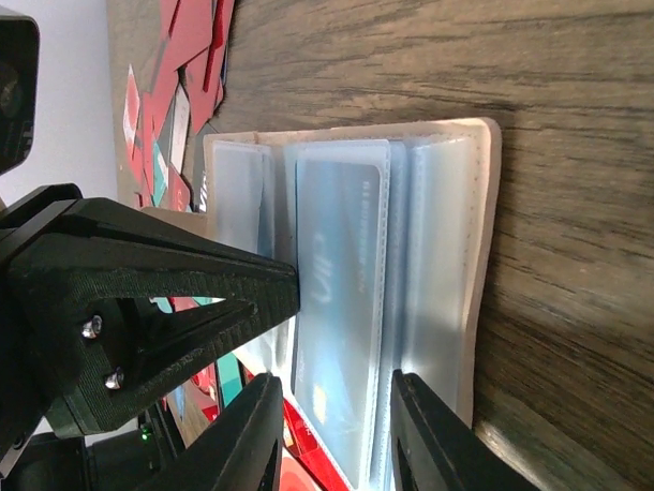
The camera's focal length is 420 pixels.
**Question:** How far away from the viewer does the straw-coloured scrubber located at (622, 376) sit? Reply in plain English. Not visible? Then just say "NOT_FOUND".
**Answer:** NOT_FOUND

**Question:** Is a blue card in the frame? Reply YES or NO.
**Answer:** YES

